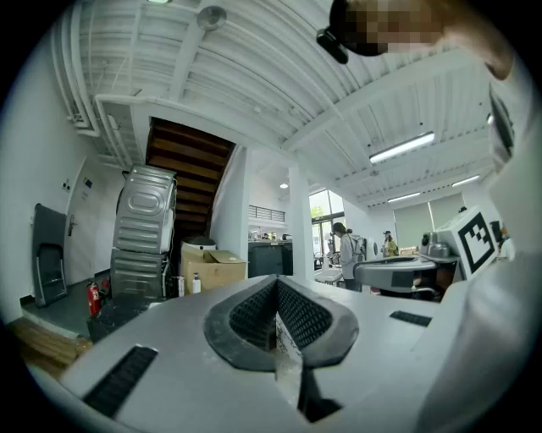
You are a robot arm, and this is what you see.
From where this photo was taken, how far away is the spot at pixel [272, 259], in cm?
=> The spot at pixel [272, 259] sits about 173.6 cm away.
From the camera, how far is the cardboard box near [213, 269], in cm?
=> About 95.4 cm from the camera.
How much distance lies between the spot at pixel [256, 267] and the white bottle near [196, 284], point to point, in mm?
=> 857 mm or so.
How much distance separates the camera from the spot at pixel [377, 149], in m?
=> The camera is 1.794 m from the spot at pixel [377, 149].
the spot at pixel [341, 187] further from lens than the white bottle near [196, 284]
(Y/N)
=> Y
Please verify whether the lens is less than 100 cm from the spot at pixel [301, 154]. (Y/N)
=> N
